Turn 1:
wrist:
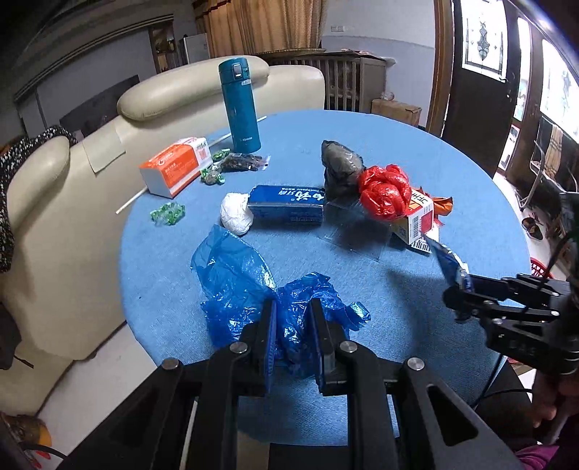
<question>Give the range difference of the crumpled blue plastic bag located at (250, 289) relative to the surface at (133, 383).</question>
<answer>around -513 mm</answer>
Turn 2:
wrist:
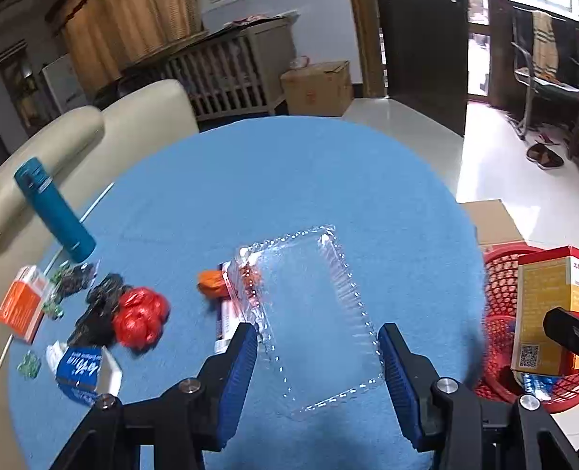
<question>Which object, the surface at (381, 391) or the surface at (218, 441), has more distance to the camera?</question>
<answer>the surface at (381, 391)</answer>
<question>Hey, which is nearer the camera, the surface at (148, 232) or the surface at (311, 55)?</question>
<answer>the surface at (148, 232)</answer>
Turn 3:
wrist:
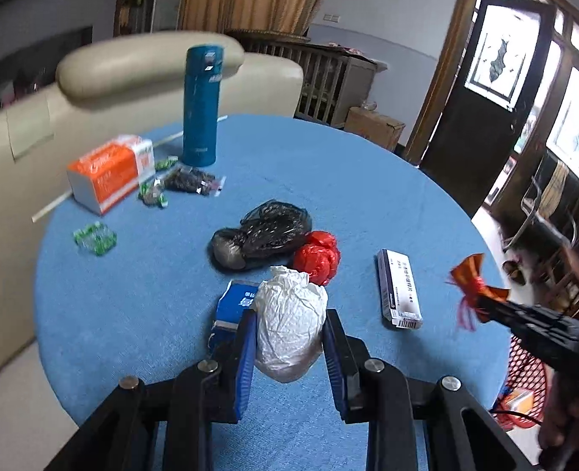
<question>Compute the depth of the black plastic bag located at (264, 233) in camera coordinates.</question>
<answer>around 279 mm</answer>
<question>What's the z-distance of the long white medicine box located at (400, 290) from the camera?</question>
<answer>around 302 mm</answer>
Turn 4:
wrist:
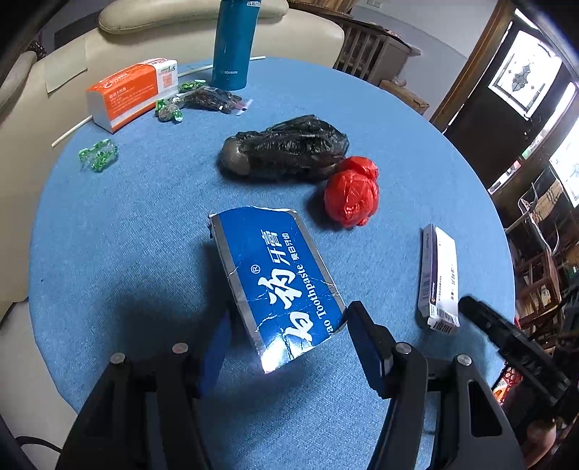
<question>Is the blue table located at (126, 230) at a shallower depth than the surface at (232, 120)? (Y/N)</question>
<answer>Y</answer>
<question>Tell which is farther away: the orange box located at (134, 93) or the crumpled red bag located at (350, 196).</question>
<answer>the orange box</answer>
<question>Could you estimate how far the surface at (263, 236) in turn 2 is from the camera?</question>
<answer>around 383 mm</answer>
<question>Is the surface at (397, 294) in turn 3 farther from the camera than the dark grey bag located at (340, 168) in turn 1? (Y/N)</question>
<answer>Y</answer>
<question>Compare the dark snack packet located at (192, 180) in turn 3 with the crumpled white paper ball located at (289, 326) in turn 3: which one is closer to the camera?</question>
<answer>the crumpled white paper ball</answer>
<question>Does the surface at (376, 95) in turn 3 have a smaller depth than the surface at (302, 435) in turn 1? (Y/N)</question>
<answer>N</answer>
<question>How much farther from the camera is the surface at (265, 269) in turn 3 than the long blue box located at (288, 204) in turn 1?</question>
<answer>52 mm</answer>
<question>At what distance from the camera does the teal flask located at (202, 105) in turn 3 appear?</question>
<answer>around 378 mm</answer>
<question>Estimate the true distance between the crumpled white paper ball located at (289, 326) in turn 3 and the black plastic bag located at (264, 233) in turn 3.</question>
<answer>around 181 mm</answer>
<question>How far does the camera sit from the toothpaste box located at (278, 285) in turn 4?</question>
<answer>around 109 mm</answer>
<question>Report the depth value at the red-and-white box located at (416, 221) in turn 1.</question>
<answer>around 224 mm</answer>
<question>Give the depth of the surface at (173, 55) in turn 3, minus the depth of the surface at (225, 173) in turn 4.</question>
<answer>264 mm</answer>
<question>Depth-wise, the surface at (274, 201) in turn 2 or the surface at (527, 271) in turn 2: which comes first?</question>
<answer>the surface at (527, 271) in turn 2</answer>
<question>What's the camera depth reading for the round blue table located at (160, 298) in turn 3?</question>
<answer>around 249 mm</answer>
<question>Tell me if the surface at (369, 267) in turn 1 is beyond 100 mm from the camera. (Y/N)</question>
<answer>Y</answer>
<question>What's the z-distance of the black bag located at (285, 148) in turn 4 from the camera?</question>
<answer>around 167 mm</answer>
